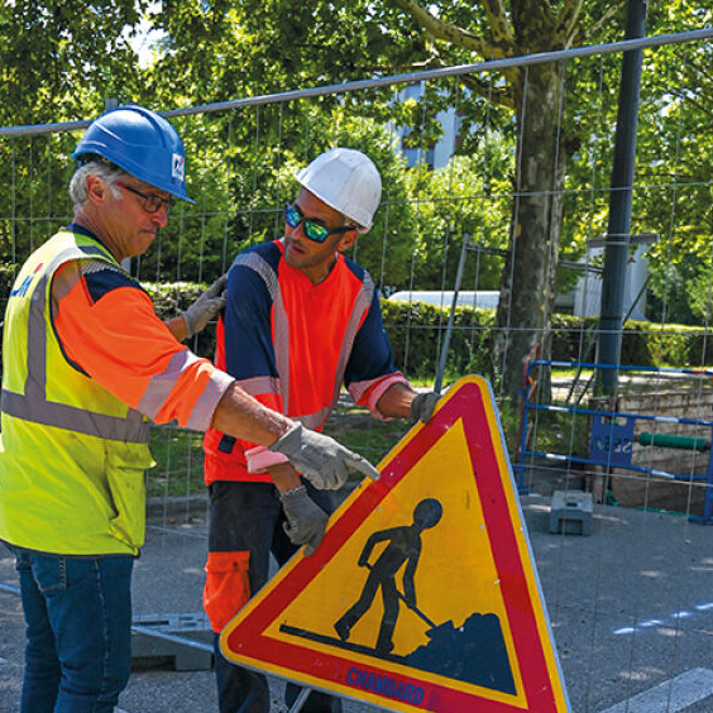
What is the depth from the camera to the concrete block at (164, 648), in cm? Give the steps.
Edges: (131, 642), (212, 642)
Physical size parallel to the image plane: about 37.8 cm
Size in pixels = 212 - 131 = 81 px
Focal length: about 950 px
Distance from the camera = focal length * physical size / size in pixels = 950 * 37.8 / 81 = 443.3 cm
